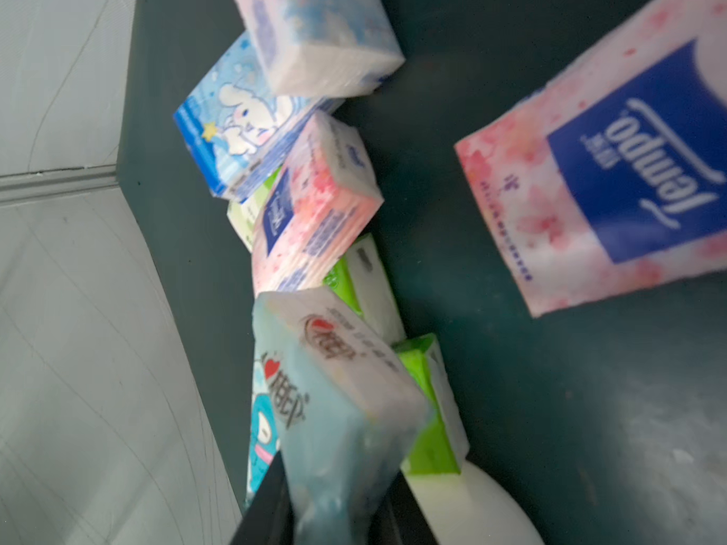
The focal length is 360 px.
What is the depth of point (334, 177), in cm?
13.8
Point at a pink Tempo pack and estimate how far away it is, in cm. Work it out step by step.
Position in the image: (643, 178)
Opposite edges: (629, 19), (692, 275)
Span in the image = √((692 - 629)² + (275 - 19)²) = 264 px
True span ≈ 5.1 cm
Distance = focal length · true span / span in the image = 360 · 5.1 / 264 = 7.0 cm
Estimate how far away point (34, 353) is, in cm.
58.6
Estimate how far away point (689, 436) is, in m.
0.10
